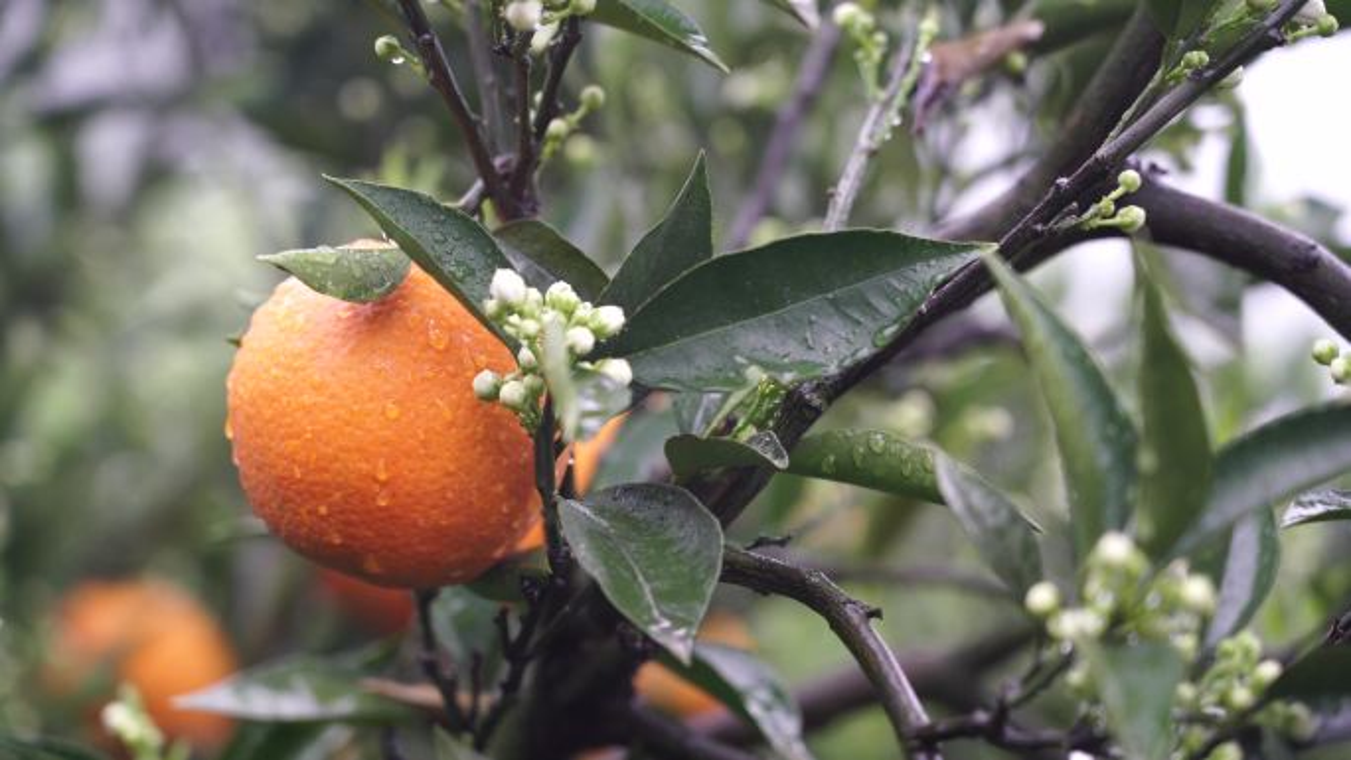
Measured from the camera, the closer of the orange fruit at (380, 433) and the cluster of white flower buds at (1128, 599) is the cluster of white flower buds.
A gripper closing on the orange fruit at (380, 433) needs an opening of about 3.0 in.
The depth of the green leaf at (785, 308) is 19.5 in.
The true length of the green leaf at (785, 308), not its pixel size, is 3.3 in.
